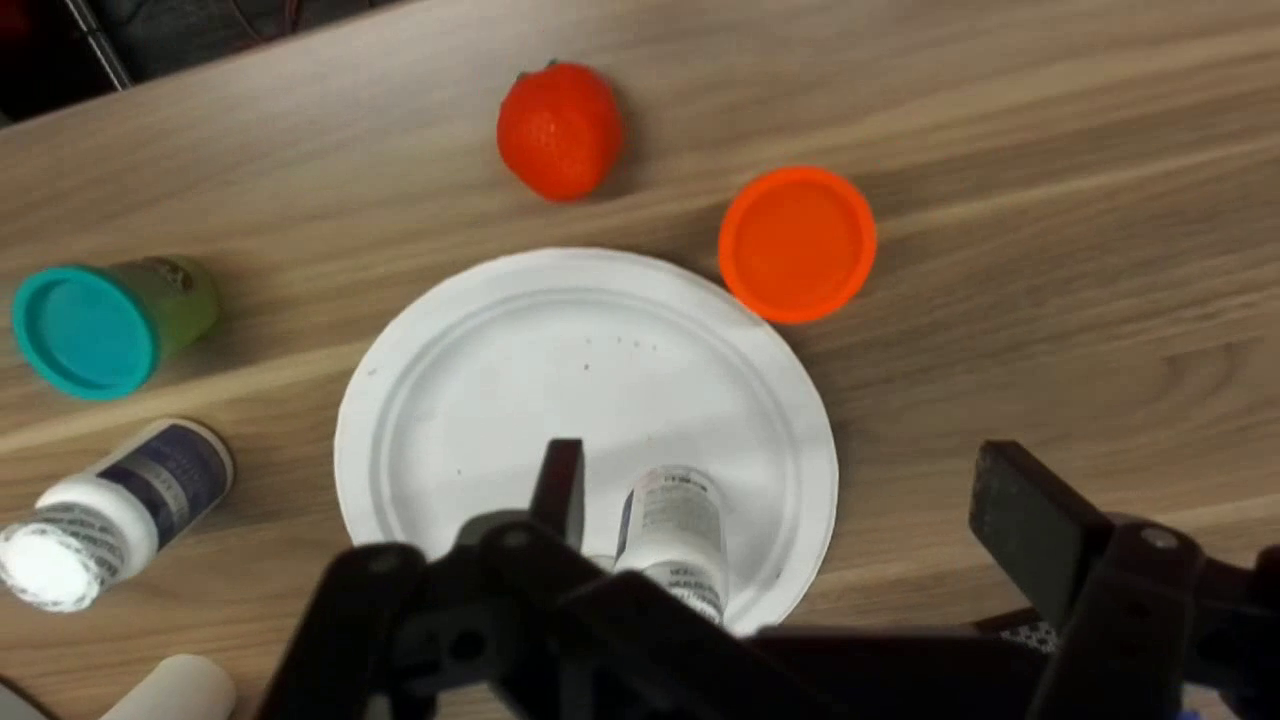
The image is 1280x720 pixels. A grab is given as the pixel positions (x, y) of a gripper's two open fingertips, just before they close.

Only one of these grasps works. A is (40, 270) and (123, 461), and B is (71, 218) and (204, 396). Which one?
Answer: B

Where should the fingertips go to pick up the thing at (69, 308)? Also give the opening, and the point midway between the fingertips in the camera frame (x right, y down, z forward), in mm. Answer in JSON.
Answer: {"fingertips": [[84, 228], [189, 390]], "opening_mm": 73, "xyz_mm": [-203, -21, 296]}

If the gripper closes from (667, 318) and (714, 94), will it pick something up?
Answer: No

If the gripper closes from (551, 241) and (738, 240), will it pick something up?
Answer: No

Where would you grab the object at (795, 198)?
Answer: [[701, 286], [877, 172]]

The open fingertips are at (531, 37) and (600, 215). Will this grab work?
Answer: Yes

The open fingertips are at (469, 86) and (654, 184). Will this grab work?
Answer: Yes

